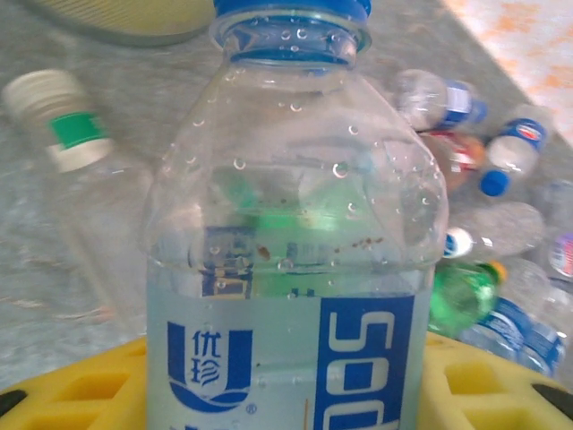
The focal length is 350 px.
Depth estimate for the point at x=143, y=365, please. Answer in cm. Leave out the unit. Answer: 7.1
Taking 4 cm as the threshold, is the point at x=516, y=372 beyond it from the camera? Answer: Yes.
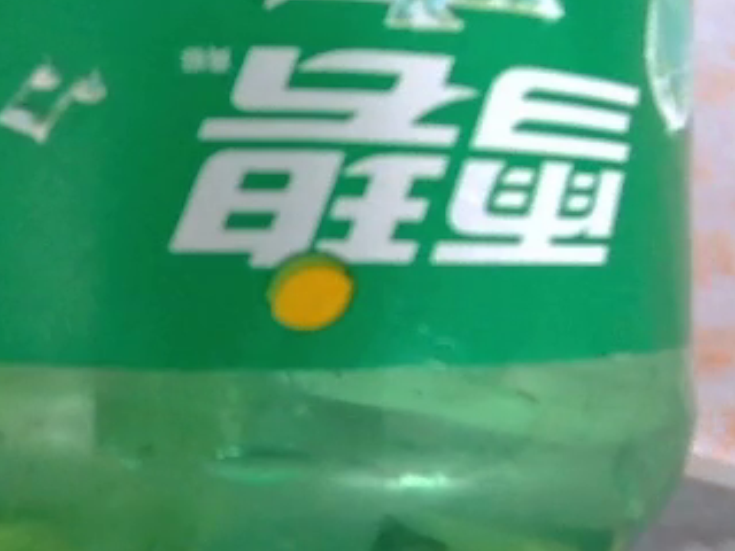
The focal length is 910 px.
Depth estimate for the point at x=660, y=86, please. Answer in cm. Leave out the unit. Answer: 6.7
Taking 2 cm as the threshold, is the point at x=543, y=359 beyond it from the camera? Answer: Yes.
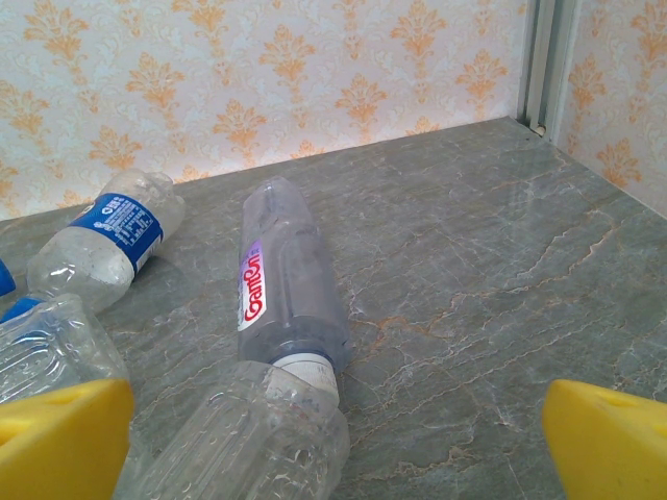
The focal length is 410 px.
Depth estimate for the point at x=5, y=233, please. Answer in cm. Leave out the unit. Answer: 41.2
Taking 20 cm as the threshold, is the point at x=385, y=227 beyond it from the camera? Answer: Yes.
